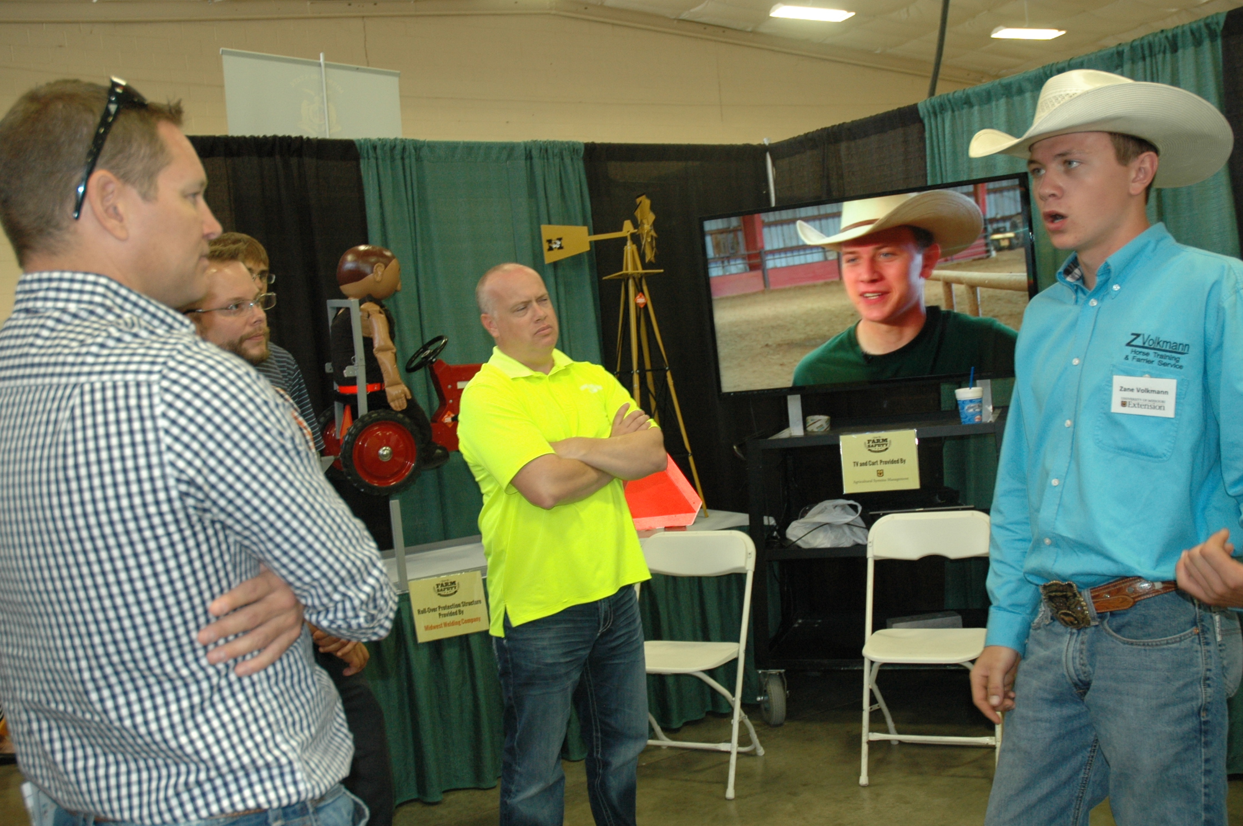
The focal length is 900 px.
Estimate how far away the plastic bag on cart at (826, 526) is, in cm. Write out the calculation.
Endpoints: (785, 533), (867, 531)
True size ≈ 35.1 cm
Apparent size = sqrt((867 - 785)^2 + (533 - 531)^2) = 82 px
Distance = focal length * true size / apparent size = 900 * 35.1 / 82 = 385.2 cm
